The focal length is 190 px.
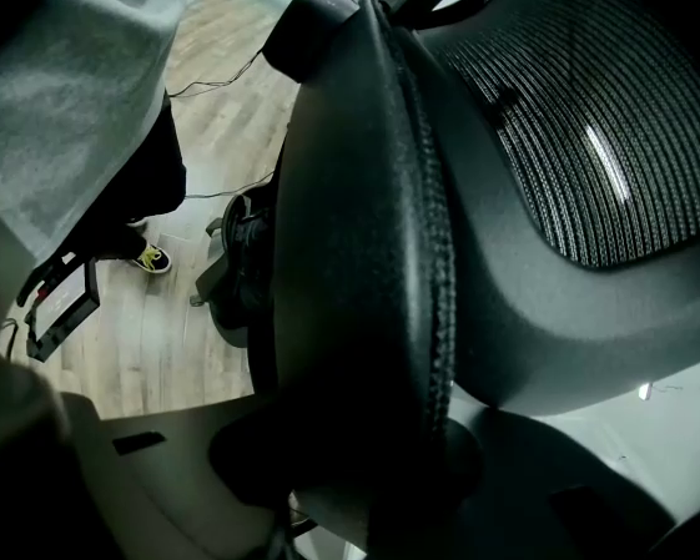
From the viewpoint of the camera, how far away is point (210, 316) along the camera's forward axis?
2.536 ft

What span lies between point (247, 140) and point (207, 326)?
1.13m

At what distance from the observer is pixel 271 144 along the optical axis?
3.540ft

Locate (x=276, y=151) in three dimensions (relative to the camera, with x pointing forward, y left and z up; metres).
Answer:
(1.107, 0.499, 0.888)

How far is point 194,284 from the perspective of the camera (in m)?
0.73

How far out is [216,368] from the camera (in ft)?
2.48

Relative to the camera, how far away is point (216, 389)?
733mm

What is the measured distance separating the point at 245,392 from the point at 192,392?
27.5 centimetres

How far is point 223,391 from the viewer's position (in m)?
0.76

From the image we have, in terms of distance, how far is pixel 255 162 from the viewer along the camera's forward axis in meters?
0.99

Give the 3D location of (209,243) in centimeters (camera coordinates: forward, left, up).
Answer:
(79.6, 69.7, 18.5)

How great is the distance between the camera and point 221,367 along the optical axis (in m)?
0.78

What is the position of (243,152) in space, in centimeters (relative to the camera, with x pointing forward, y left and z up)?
(93.7, 64.0, 78.4)

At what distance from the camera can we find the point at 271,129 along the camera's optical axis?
108.0 centimetres
